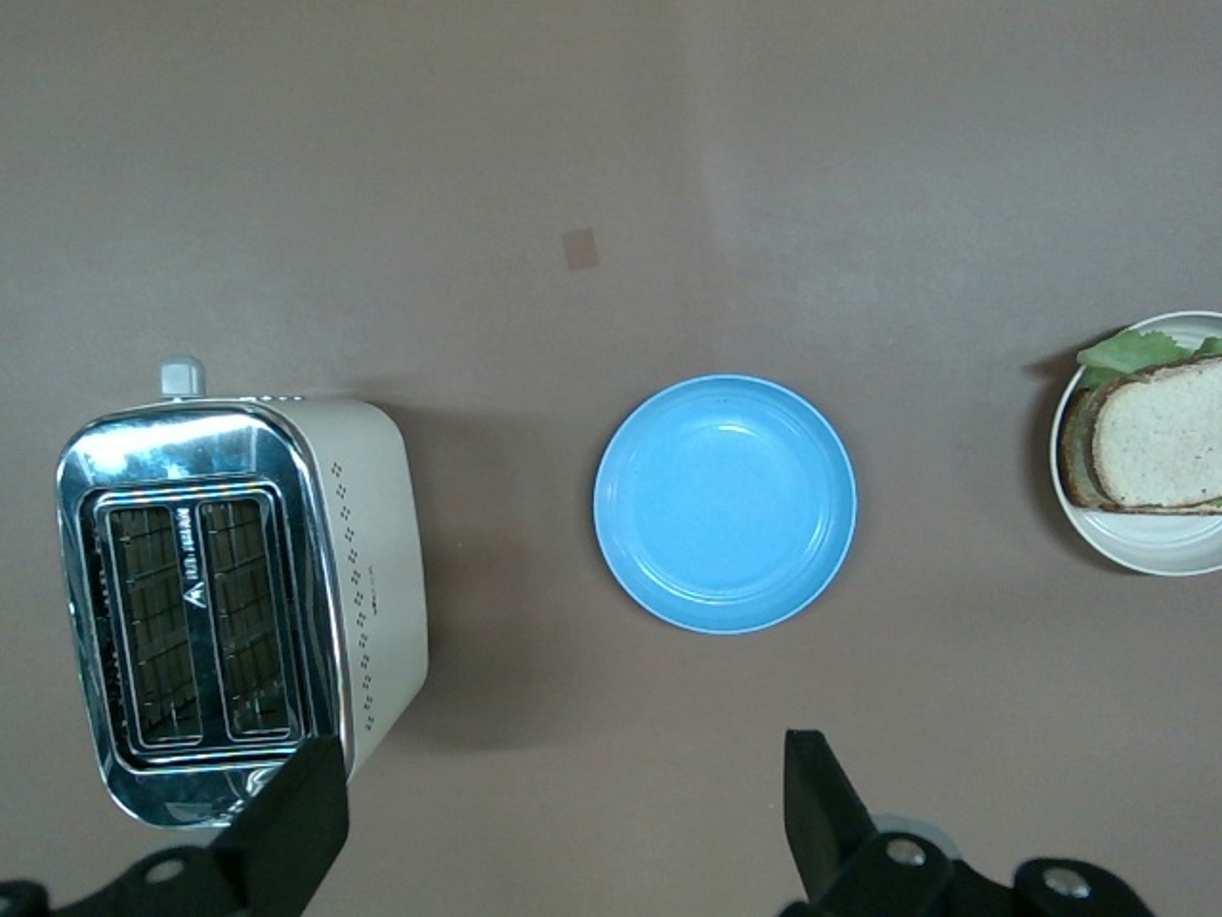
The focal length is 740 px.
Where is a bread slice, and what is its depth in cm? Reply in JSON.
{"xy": [1142, 434], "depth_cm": 52.9}
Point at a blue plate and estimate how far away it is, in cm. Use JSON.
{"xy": [722, 488], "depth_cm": 57.7}
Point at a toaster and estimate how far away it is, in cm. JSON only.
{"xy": [243, 572], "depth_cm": 43.4}
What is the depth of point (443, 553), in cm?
59.5
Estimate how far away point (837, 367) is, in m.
0.57
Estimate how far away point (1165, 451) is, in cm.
53.1
